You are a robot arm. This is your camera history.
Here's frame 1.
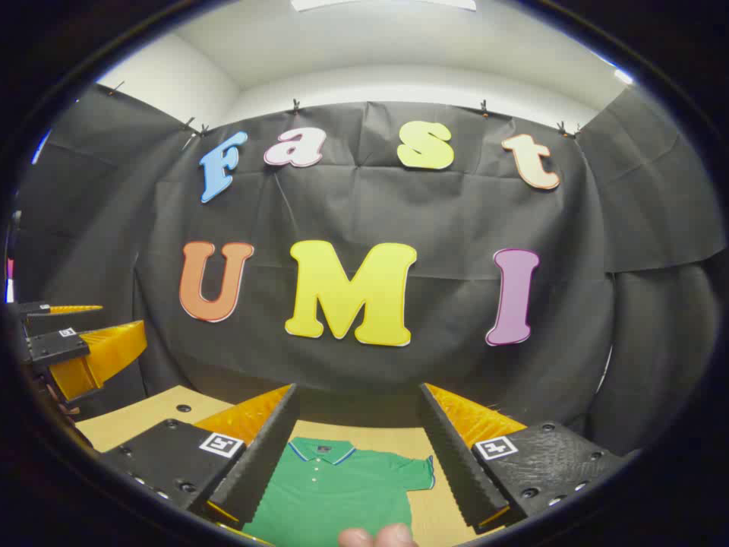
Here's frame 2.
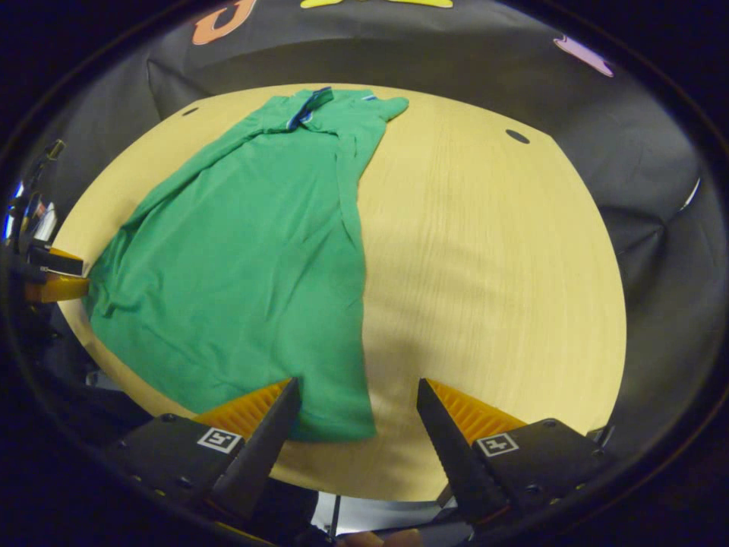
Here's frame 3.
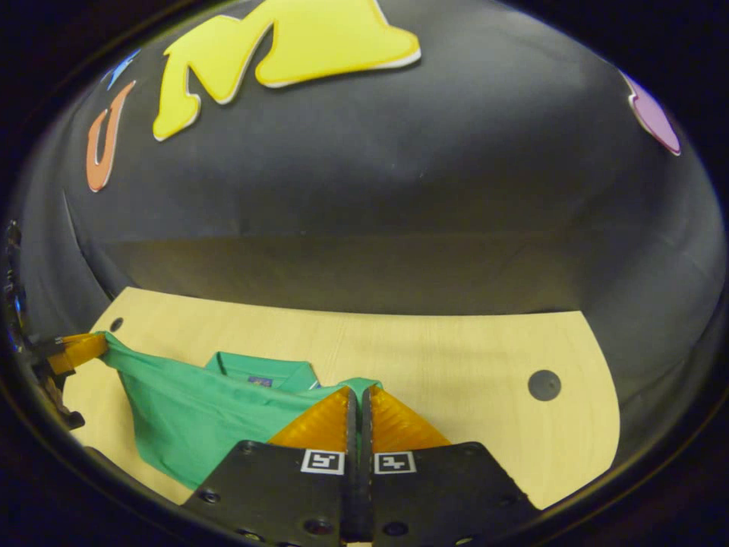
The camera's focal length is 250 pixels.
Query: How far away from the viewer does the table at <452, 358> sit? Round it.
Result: roughly 11 in
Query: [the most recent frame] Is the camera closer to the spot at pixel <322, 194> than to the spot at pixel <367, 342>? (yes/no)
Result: yes
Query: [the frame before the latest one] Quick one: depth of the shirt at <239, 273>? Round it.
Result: roughly 7 in
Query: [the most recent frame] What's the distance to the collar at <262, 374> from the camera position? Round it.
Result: roughly 11 in
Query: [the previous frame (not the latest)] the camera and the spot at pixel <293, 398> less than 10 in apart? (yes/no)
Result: yes
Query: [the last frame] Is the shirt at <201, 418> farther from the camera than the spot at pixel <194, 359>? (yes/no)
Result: no
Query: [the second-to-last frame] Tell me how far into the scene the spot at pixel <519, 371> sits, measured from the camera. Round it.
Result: roughly 6 in
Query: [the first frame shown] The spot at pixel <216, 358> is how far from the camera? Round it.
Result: roughly 25 in
